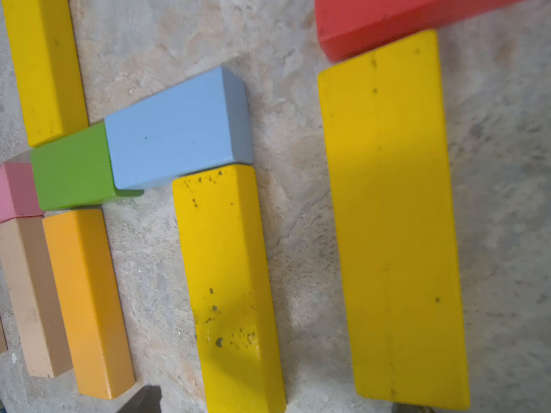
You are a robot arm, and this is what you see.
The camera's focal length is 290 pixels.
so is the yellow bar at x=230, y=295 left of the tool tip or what Yes
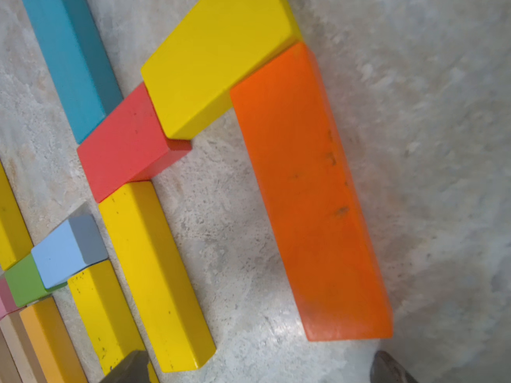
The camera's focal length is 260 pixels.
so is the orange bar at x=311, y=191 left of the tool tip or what No
